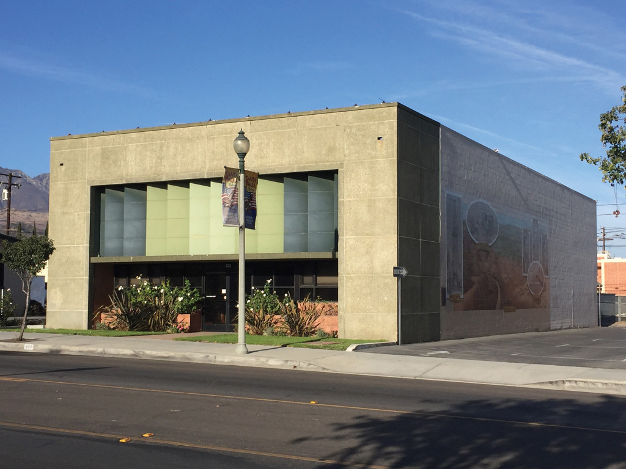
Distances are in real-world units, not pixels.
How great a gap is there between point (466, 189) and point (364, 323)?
28.5 feet

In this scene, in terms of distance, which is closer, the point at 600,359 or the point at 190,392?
the point at 190,392

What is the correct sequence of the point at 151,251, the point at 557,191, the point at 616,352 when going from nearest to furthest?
the point at 616,352
the point at 151,251
the point at 557,191

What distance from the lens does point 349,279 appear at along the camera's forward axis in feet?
80.3

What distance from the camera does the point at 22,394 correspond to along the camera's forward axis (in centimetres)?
1230

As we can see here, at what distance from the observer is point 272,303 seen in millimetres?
26672

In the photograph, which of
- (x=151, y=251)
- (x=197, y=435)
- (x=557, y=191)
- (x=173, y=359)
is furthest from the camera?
(x=557, y=191)

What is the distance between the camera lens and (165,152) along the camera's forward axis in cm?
2784

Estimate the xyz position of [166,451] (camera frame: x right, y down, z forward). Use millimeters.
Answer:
(-1683, 2497, 8320)

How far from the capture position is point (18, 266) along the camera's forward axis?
23.2 m

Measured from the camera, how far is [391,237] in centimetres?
2411

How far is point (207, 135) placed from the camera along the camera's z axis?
27.1 metres

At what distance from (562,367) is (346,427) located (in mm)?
9557

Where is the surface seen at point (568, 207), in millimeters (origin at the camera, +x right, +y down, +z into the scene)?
(15647, -1626, 44281)

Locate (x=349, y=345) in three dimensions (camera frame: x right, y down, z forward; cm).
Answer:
(110, 331, 2158)

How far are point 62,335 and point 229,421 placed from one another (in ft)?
56.0

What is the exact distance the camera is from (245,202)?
796 inches

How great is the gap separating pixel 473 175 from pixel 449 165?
2733mm

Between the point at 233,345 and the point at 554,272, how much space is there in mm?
25505

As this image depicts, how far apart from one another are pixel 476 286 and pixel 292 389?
60.6 ft

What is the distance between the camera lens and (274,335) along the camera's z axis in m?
25.3

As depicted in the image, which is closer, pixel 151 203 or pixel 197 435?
pixel 197 435

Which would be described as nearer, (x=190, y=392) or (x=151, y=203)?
(x=190, y=392)
